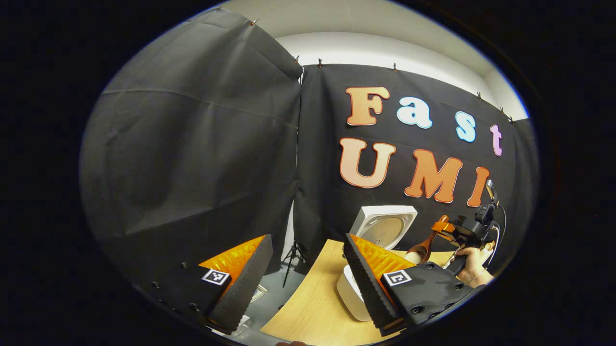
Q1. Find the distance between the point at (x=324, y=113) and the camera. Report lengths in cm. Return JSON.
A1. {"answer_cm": 109.0}

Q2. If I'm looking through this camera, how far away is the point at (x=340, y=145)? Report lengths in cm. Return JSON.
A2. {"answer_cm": 104.4}

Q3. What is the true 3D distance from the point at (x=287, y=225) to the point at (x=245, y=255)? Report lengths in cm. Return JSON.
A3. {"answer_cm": 123.5}

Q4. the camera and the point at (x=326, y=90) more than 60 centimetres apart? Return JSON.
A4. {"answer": true}

